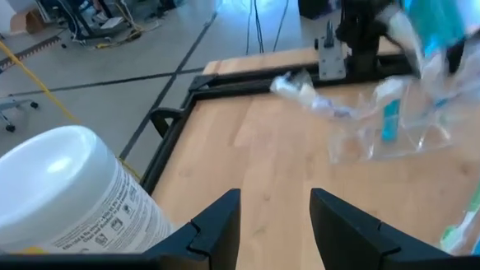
What's the approach distance from the fingertips to the toothbrush at column 453, row 235?
A: 14.1cm B: 39.5cm C: 23.6cm D: 8.4cm
A
Before approaching the toothbrush at column 453, row 235, how far must I move horizontally and vertically to be lined up?
A: 21.0cm left; 12.8cm up B: 21.0cm left; 12.8cm down C: 21.0cm right; 12.8cm up D: 21.0cm right; 12.8cm down
D
